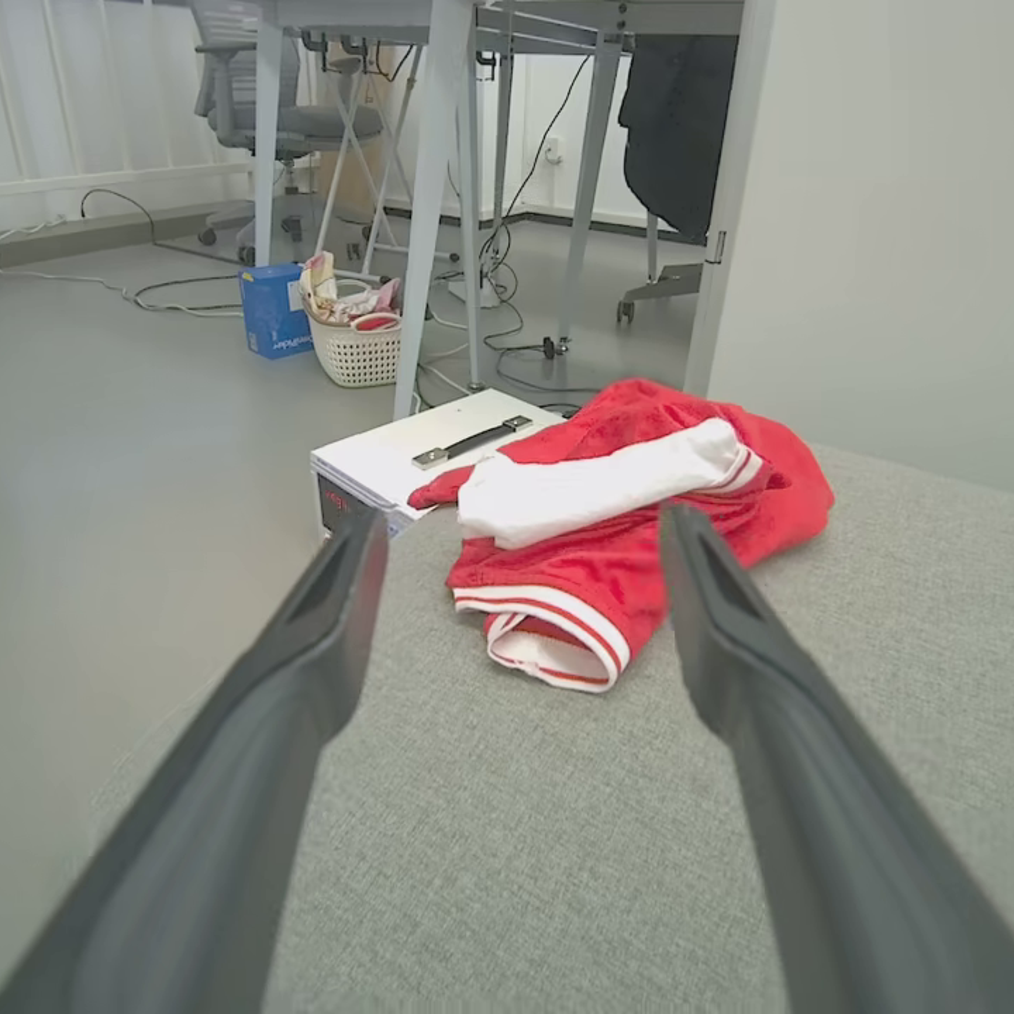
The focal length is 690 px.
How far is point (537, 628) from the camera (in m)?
0.302
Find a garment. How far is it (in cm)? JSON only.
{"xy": [572, 596], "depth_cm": 29.4}
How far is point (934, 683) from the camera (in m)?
0.286
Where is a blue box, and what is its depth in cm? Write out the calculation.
Location: (278, 333)
Edges: (268, 266), (281, 357)
Size in pixels = √((281 − 268)² + (357 − 266)²) = 92 px
Physical size ≈ 21.1 cm
Distance = focal length × physical size / size in pixels = 690 × 21.1 / 92 = 158.3 cm
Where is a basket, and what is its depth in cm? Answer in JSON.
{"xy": [359, 347], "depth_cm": 147.5}
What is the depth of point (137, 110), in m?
2.655
